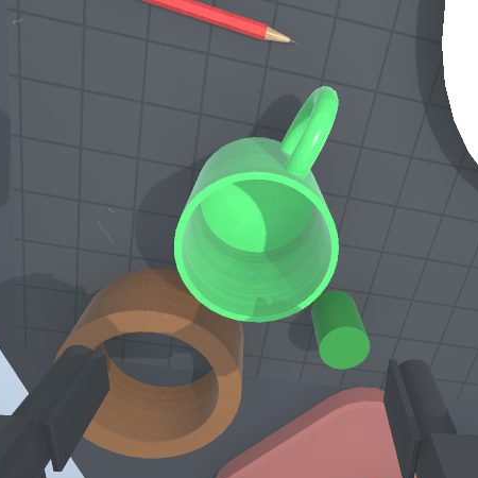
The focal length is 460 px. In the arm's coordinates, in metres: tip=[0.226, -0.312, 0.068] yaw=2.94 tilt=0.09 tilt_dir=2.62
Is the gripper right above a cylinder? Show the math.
Cylinder: pixel (339, 330)
Where the gripper would land: (251, 213)
Error right in the image: about 0.049 m
Error up in the image: about -0.054 m
Image right, in the arm's axes = (cos(yaw), sin(yaw)) = (cos(2.94), sin(2.94)) = (-0.980, 0.200)
Image up, in the arm's axes = (-sin(yaw), cos(yaw)) = (-0.200, -0.980)
Move = error right * image right + error up * image up = 0.049 * (-0.980, 0.200) + (-0.054) * (-0.200, -0.980) = (-0.037, 0.063) m
Goal = tip + move = (0.226, -0.312) + (-0.037, 0.063) = (0.189, -0.249) m
Length of the move = sqrt((-0.037)^2 + 0.063^2) = 0.073 m
Lined up (within 0.02 m)? 0.073 >= 0.02, so no
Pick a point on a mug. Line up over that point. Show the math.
Mug: pixel (261, 222)
Where the gripper would land: (251, 213)
Error right in the image: about 0.006 m
Error up in the image: about -0.005 m
Image right, in the arm's axes = (cos(yaw), sin(yaw)) = (cos(2.94), sin(2.94)) = (-0.980, 0.200)
Image up, in the arm's axes = (-sin(yaw), cos(yaw)) = (-0.200, -0.980)
Move = error right * image right + error up * image up = 0.006 * (-0.980, 0.200) + (-0.005) * (-0.200, -0.980) = (-0.005, 0.006) m
Goal = tip + move = (0.226, -0.312) + (-0.005, 0.006) = (0.221, -0.306) m
Length of the move = sqrt((-0.005)^2 + 0.006^2) = 0.008 m
Lined up already (within 0.02 m)? 0.008 < 0.02, so yes
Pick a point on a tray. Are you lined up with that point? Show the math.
Tray: pixel (319, 460)
Where the gripper would land: (251, 213)
Error right in the image: about 0.051 m
Error up in the image: about -0.194 m
Image right, in the arm's axes = (cos(yaw), sin(yaw)) = (cos(2.94), sin(2.94)) = (-0.980, 0.200)
Image up, in the arm's axes = (-sin(yaw), cos(yaw)) = (-0.200, -0.980)
Move = error right * image right + error up * image up = 0.051 * (-0.980, 0.200) + (-0.194) * (-0.200, -0.980) = (-0.011, 0.200) m
Goal = tip + move = (0.226, -0.312) + (-0.011, 0.200) = (0.215, -0.112) m
Length of the move = sqrt((-0.011)^2 + 0.200^2) = 0.200 m
Lined up (within 0.02 m)? 0.200 >= 0.02, so no
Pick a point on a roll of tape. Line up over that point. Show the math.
Roll of tape: pixel (154, 408)
Where the gripper would land: (251, 213)
Error right in the image: about -0.060 m
Error up in the image: about -0.125 m
Image right, in the arm's axes = (cos(yaw), sin(yaw)) = (cos(2.94), sin(2.94)) = (-0.980, 0.200)
Image up, in the arm's axes = (-sin(yaw), cos(yaw)) = (-0.200, -0.980)
Move = error right * image right + error up * image up = -0.060 * (-0.980, 0.200) + (-0.125) * (-0.200, -0.980) = (0.084, 0.111) m
Goal = tip + move = (0.226, -0.312) + (0.084, 0.111) = (0.310, -0.201) m
Length of the move = sqrt(0.084^2 + 0.111^2) = 0.139 m
Lined up already (within 0.02 m)? 0.139 >= 0.02, so no
